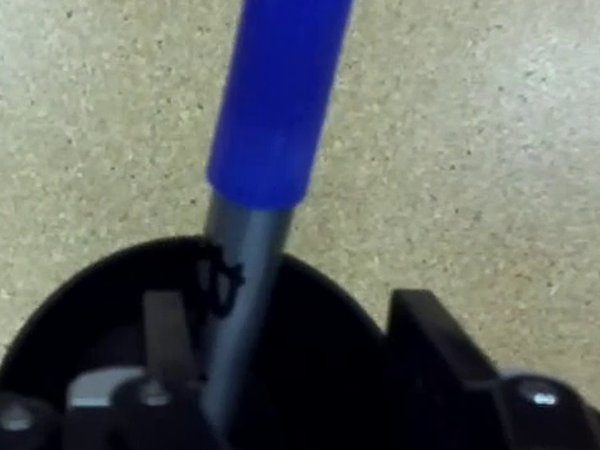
What distance separates the spot at pixel column 43, row 230 from the camera? [centimetres]
Answer: 27.9 cm
What distance separates the spot at pixel column 32, row 261 from the camera? [centimetres]
Answer: 27.6 cm
What distance separates the spot at pixel column 473, row 132 from the camera? [centimetres]
Answer: 31.5 cm
What distance separates the spot at pixel column 57, row 39 from the camera? [centimetres]
Answer: 29.5 cm
What distance separates the spot at pixel column 581, row 155 from the camera? [centimetres]
Answer: 32.2 cm
What distance separates the spot at pixel column 474, row 284 from the camera? [centimetres]
Answer: 30.2 cm
depth from camera for the spot at pixel column 490, row 24
[centimetres]
Answer: 32.7 cm
